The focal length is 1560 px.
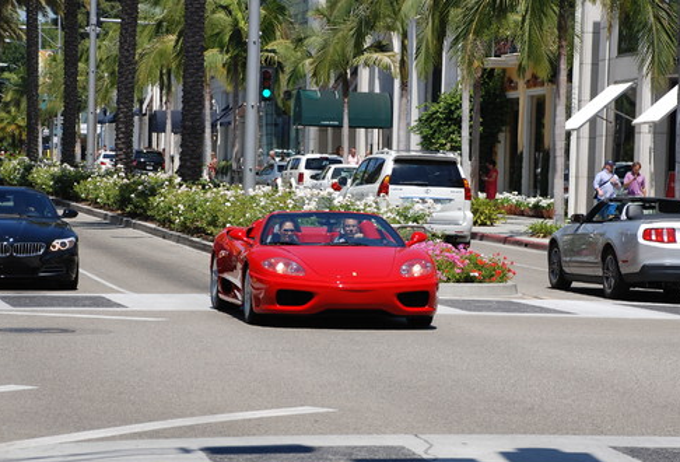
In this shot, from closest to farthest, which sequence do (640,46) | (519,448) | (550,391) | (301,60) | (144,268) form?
(519,448) < (550,391) < (144,268) < (640,46) < (301,60)

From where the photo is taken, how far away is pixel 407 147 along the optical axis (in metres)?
58.7

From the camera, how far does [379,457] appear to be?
895cm

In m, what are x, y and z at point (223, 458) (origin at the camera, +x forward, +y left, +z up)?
(8.82, 0.66, -1.28)

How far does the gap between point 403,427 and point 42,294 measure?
11.0 meters

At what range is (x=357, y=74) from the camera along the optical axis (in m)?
79.0

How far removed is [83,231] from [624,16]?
13.2 meters

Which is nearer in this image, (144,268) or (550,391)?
(550,391)

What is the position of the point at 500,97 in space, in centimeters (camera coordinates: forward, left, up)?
(5985, -612, 511)

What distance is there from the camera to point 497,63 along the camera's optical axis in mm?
57181

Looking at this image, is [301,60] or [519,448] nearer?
[519,448]

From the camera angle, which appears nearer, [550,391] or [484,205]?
[550,391]

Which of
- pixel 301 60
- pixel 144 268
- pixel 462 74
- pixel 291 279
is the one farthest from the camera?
pixel 301 60

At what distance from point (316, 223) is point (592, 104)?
3223 cm

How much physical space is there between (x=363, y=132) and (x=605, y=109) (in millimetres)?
30426

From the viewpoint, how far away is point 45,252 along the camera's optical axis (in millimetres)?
20437

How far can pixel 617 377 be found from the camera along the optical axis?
42.8ft

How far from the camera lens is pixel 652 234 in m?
21.2

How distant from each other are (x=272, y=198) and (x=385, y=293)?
1487 centimetres

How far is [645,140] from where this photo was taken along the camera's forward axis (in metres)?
45.3

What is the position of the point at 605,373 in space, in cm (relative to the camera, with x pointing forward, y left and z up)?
(1332, -226, -121)

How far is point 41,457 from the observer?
29.1 ft

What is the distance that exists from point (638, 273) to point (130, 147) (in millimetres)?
26648
